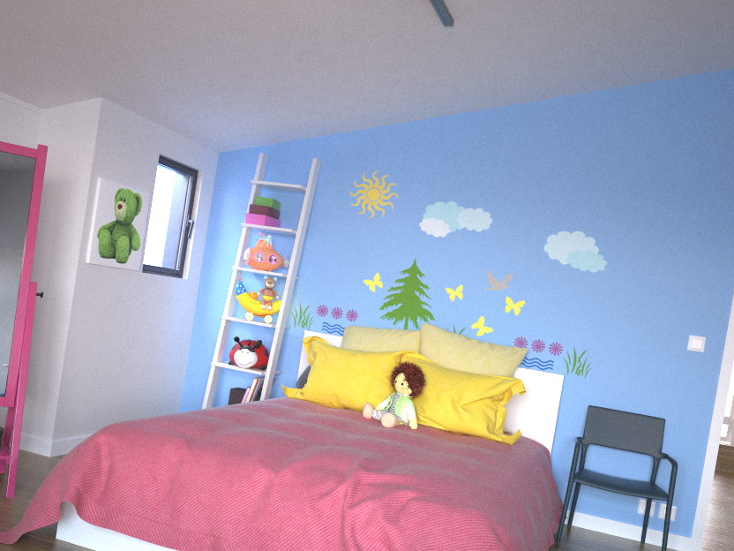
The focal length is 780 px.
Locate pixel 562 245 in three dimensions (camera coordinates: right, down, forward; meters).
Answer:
(1.09, -0.17, 4.40)

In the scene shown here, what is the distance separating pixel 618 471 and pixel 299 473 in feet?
7.53

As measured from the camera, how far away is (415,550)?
2.27 m

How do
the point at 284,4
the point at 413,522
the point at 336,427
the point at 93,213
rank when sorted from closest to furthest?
the point at 413,522
the point at 284,4
the point at 336,427
the point at 93,213

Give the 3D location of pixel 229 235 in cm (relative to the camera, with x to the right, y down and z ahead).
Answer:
(-89, -26, 505)

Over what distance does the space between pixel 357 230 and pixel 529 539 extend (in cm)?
241

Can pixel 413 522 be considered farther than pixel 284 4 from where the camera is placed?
No

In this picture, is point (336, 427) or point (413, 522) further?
point (336, 427)

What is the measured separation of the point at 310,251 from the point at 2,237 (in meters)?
1.97

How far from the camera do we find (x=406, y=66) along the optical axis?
3.86 meters

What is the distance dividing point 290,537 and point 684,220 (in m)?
2.85

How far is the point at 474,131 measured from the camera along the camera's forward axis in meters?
4.61

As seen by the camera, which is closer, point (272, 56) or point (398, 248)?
point (272, 56)

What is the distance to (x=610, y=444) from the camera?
4140mm

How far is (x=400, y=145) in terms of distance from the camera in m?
4.74

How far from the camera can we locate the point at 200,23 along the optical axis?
3227mm

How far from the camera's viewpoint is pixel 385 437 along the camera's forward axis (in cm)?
334

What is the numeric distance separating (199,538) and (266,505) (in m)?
0.25

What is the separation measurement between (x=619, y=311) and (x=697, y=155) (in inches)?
35.6

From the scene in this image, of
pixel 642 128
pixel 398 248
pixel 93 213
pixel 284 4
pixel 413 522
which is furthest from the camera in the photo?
pixel 398 248

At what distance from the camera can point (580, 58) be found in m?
3.92

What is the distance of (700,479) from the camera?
13.4 ft

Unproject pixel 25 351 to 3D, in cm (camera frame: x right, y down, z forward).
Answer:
(-146, 32, 328)
